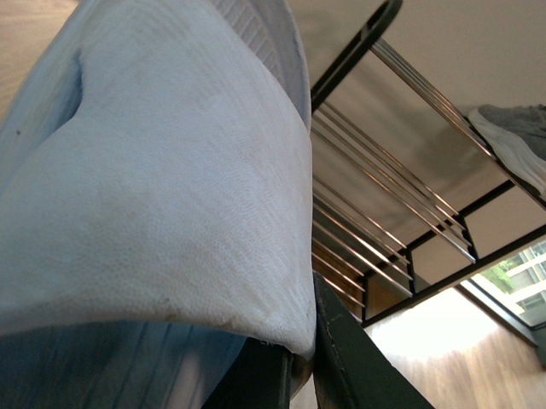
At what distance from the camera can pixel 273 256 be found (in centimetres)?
7.0

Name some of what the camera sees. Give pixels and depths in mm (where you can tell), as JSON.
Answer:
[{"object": "grey knit sneaker", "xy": [512, 137]}, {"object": "pale blue-white rubber slide", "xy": [154, 188], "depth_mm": 62}]

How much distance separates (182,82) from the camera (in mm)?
76

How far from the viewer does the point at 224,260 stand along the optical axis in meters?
0.063

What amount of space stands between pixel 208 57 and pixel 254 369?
0.230ft

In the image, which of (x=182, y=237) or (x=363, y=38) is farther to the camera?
(x=363, y=38)

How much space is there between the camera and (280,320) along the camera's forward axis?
68mm

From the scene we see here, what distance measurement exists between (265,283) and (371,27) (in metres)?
0.496

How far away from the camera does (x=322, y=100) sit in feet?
1.716

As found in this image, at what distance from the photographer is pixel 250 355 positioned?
0.064 metres

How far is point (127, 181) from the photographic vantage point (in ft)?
0.200

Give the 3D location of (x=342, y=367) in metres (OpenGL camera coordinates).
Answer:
(0.013, -0.030, -0.064)

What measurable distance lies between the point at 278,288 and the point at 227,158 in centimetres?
2.9

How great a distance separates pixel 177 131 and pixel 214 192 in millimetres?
15

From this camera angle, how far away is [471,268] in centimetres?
66.7

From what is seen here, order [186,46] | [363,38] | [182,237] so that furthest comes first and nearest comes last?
1. [363,38]
2. [186,46]
3. [182,237]

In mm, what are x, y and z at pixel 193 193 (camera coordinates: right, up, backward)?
(-15, 3, -64)
